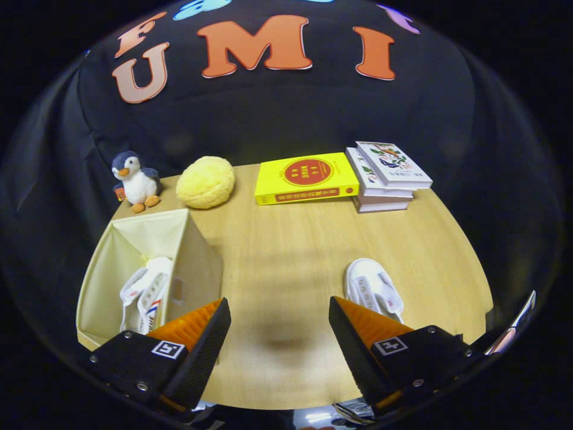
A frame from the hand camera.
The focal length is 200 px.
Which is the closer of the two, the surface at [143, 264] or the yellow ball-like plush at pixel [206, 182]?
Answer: surface at [143, 264]
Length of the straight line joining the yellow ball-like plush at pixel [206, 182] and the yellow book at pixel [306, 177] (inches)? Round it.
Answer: 10
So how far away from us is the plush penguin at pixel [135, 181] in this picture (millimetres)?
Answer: 462
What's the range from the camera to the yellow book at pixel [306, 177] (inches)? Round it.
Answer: 19
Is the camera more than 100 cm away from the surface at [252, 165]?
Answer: no
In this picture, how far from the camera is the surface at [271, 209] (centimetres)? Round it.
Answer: 49
